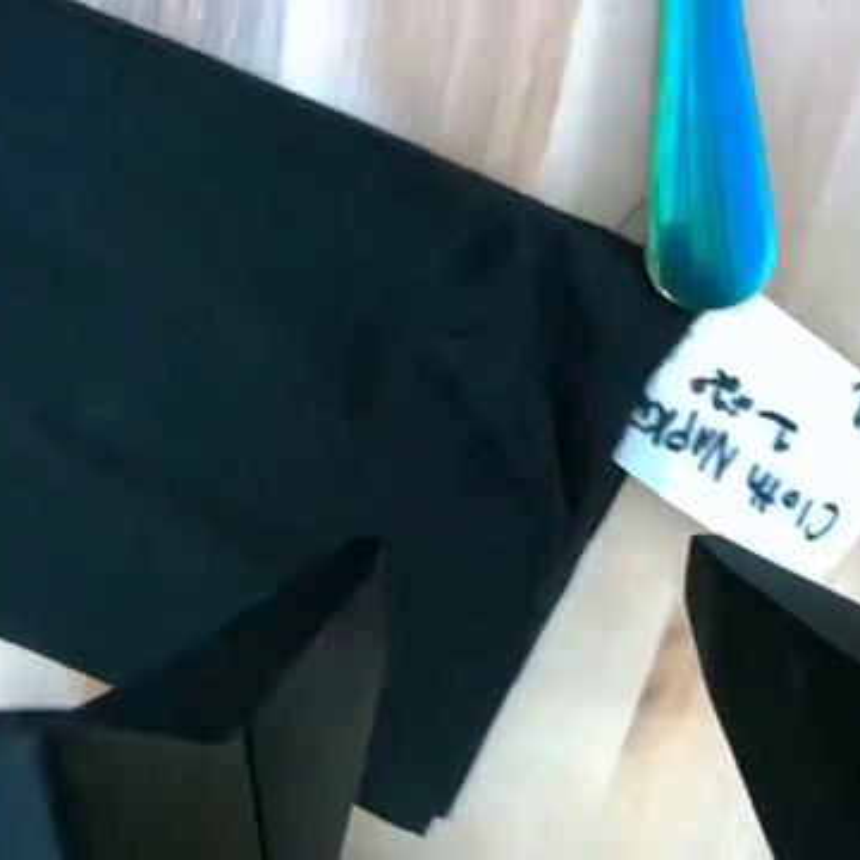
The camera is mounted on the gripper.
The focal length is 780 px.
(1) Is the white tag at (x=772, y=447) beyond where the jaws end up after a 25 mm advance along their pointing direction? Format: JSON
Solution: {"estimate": true}
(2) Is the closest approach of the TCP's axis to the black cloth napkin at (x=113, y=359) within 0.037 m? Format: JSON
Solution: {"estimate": false}
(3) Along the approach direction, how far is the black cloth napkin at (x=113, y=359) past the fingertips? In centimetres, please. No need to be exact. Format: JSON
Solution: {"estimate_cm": 4}
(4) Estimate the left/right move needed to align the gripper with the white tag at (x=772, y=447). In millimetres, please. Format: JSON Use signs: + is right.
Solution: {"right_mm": 45}
